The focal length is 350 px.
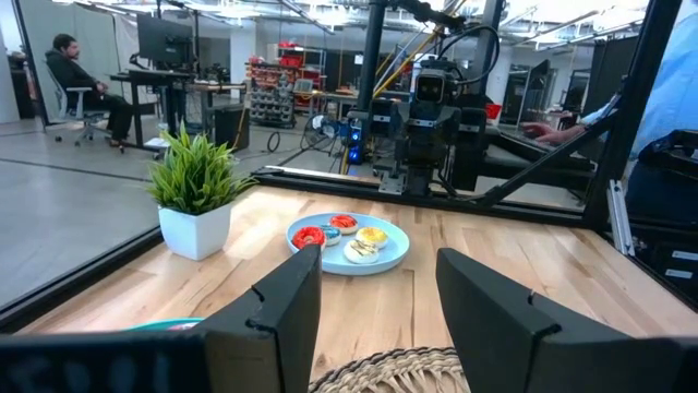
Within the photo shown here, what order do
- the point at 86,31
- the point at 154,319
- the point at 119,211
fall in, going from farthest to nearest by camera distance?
the point at 86,31 > the point at 119,211 > the point at 154,319

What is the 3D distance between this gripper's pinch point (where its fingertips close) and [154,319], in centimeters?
38.3

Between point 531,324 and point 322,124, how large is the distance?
460.9 cm

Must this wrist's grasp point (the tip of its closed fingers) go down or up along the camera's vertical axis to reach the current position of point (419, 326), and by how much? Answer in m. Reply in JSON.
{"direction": "down", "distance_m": 0.133}

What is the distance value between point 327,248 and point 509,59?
4.545 meters

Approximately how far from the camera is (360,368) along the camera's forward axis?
13.48 inches

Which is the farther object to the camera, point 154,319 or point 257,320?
point 154,319

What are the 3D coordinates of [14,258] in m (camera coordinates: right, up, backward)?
(-1.958, -0.335, -2.030)

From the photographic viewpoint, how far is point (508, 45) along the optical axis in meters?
4.206

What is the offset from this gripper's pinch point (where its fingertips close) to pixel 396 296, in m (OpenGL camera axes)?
(0.050, -0.112, -0.371)

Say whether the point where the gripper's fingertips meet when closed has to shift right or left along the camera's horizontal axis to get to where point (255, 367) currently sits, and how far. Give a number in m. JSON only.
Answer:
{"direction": "left", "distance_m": 0.023}

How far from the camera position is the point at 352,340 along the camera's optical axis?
391 mm

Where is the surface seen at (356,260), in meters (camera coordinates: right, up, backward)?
(0.006, -0.091, -0.535)

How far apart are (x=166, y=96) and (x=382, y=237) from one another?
390.2 centimetres

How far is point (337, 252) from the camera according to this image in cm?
56.2

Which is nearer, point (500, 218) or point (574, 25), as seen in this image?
point (500, 218)

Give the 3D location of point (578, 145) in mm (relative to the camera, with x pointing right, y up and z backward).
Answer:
(487, 117, -754)

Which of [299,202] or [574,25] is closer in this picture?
[299,202]

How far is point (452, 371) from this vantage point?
34.5 cm

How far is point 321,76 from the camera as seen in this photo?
15.830ft

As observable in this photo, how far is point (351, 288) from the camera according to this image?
48.7 cm

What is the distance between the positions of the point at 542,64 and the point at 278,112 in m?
3.396

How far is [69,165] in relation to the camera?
356.7 centimetres

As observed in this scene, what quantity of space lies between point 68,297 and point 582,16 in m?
4.951

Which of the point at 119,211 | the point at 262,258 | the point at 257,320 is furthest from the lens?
the point at 119,211

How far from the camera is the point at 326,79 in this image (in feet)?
16.023

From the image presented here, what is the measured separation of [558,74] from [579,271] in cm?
438.8
